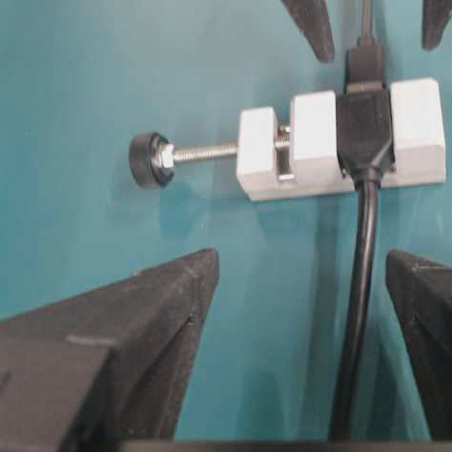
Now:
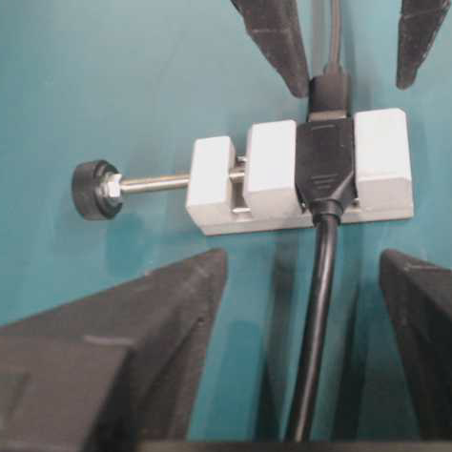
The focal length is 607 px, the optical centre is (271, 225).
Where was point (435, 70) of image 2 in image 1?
out of view
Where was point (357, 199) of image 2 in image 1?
[394, 165]
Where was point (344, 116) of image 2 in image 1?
[380, 87]
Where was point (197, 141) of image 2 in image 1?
[243, 112]
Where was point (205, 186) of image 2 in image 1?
[252, 155]
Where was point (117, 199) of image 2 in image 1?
[170, 169]
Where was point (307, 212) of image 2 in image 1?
[348, 178]
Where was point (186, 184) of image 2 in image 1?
[234, 154]
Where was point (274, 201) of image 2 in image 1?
[317, 169]
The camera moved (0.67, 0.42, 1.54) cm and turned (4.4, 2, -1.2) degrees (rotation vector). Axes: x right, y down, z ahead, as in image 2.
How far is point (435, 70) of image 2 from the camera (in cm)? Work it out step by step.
In image 1: out of view, so can't triangulate
Depth by eye ~ 20.2 cm
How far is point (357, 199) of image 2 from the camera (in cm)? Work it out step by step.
In image 1: (394, 165)
Lens distortion: small
Without the rotation = (394, 165) rotated by (-4.4, -2, 1.2) degrees = (372, 214)
Shift in x = 372 - 357 = 15 px
Pixels from centre = 372 - 271 = 101 px
Depth = (focal length * move right - pixels from centre * move ahead) / shift = (607 * 0.67 - 101 * 1.54) / 15 = (406.69 - 155.54) / 15 = 251.15 / 15 = 16.7 cm
